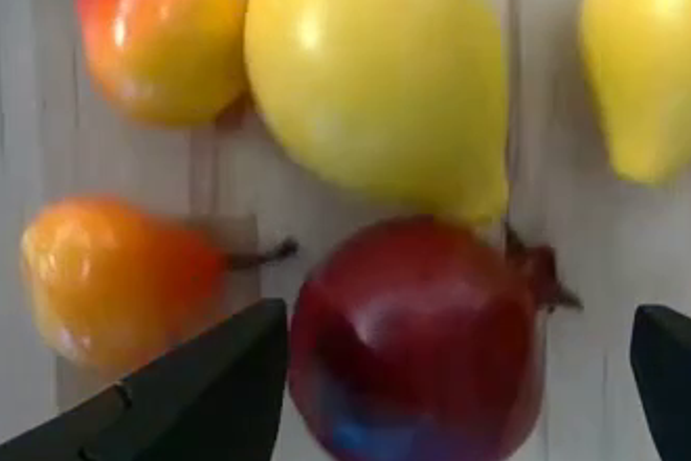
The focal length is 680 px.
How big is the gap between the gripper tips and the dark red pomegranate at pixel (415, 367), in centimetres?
1.0 centimetres.

